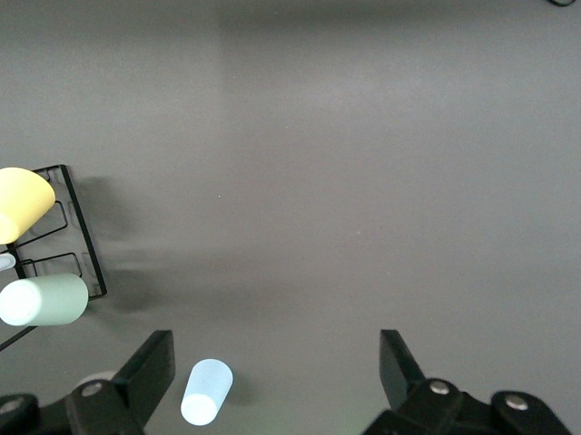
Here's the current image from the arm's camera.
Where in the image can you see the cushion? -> This image doesn't seem to have a cushion in it.
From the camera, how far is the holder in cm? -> Close to 58.6 centimeters.
